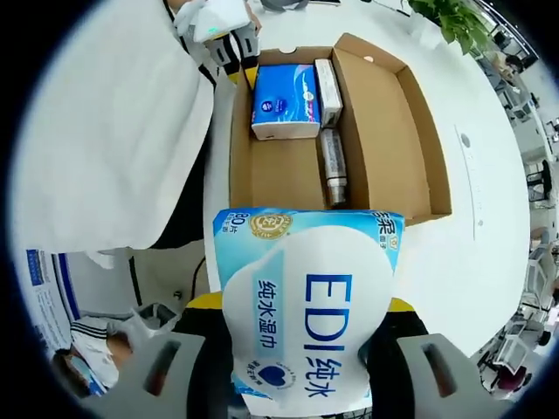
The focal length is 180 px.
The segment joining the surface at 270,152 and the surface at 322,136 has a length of 3.4 inches.
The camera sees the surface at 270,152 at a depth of 11.2 inches.
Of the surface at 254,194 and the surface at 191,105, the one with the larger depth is the surface at 254,194.
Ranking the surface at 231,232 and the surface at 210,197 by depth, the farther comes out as the surface at 210,197.
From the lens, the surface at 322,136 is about 10.1 inches away.
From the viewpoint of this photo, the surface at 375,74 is 8.8 inches away.
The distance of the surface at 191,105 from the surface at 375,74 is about 11.3 inches.
